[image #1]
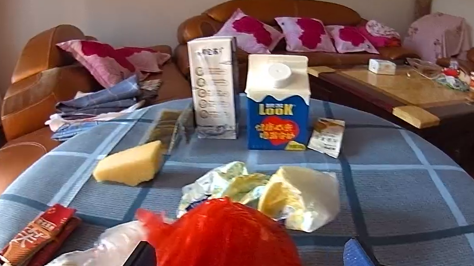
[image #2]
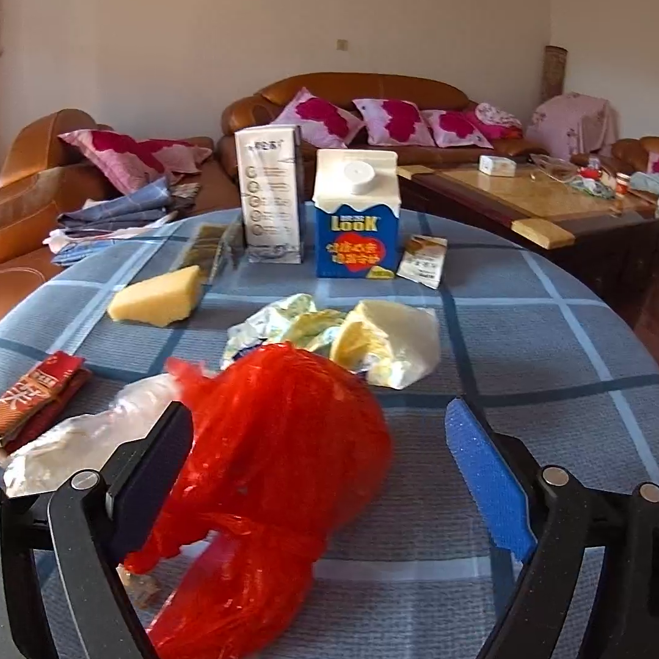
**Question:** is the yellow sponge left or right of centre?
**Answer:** Left

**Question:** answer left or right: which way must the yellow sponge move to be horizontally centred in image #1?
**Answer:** Right

